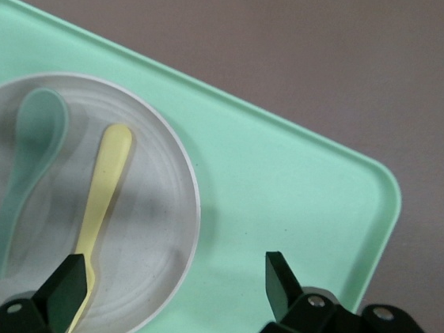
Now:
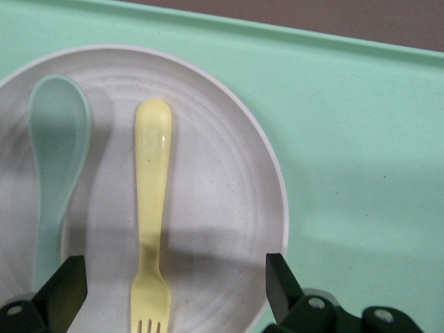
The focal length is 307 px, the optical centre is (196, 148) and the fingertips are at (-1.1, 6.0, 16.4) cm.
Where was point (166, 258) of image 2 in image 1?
[98, 251]
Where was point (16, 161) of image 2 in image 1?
out of view
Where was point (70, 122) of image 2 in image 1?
[49, 127]
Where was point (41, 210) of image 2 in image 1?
[8, 189]
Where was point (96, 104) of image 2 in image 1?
[75, 116]
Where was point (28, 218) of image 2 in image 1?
out of view
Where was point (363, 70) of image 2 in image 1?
[288, 144]
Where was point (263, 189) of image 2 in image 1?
[187, 216]
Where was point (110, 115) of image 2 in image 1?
[84, 127]
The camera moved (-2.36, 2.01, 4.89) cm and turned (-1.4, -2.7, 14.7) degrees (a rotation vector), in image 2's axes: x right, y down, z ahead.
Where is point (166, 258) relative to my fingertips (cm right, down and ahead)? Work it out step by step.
Same point in image 1: (98, 251)
Lens distortion: small
Without the rotation = (98, 251) rotated by (1.4, 2.7, -14.7) degrees = (142, 261)
Parallax in x = 142 - 166 = -24 px
Pixels from centre = 142 - 196 = -54 px
Depth = (focal length * move right - pixels from centre * move ahead) / parallax = (307 * (-2.36) - (-54) * 4.89) / (-24) = (-724.52 - (-264.06)) / (-24) = -460.46 / (-24) = 19.2 cm
Right of the camera = (x - centre x) * depth / focal length = (166 - 196) * 19.2 / 307 = -1.9 cm
Down from the camera = (y - centre y) * depth / focal length = (258 - 148) * 19.2 / 307 = 6.9 cm
From the fingertips = (right, down, depth) - fingertips = (-1.9, 6.9, 19.2) - (-1.1, 6.0, 16.4) = (-0.8, 0.9, 2.8) cm
Would the fingertips close on that exact spot? no
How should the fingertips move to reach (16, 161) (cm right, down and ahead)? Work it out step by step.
Same point in image 1: out of view, so can't triangulate
Depth by eye ≈ 18.5 cm
Right of the camera ≈ -11.0 cm
Down from the camera ≈ 0.8 cm
From the fingertips = (right, down, depth) - fingertips = (-11.0, 0.8, 18.5) - (-1.1, 6.0, 16.4) = (-9.9, -5.2, 2.1) cm
Would the fingertips close on that exact spot? no
